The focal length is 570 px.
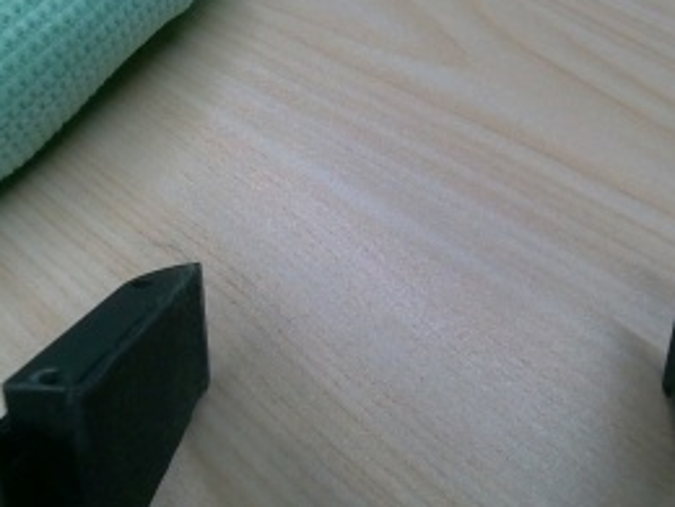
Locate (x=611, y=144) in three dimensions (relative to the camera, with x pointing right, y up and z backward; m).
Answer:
(0.062, 0.025, -0.122)

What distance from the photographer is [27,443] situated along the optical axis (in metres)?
0.057

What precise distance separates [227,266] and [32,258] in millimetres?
40

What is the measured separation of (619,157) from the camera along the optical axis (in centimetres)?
12.0

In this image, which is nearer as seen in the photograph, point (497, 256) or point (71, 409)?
point (71, 409)

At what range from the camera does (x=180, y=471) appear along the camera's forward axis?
9.6 centimetres

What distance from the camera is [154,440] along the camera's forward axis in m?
0.072

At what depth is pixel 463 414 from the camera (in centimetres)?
9.7

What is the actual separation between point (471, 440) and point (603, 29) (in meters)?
0.109

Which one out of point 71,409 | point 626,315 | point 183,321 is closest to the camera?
point 71,409

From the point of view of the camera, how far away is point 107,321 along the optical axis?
6.9 centimetres

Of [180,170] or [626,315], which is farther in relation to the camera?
[180,170]

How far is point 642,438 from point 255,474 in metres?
0.066

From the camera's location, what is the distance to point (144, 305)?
0.073 m

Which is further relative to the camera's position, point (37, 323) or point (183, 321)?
point (37, 323)

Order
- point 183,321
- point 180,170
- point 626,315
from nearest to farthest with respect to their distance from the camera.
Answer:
point 183,321, point 626,315, point 180,170

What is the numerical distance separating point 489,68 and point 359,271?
63 millimetres

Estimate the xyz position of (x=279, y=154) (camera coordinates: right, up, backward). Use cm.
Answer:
(-1.3, 2.2, -12.6)

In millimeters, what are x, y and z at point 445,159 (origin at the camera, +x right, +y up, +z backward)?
(24, 21, -123)

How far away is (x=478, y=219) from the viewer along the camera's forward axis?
0.115 metres

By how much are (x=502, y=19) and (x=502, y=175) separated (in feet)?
0.162

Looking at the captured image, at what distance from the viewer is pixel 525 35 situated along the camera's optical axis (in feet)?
0.457

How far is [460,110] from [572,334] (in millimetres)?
57
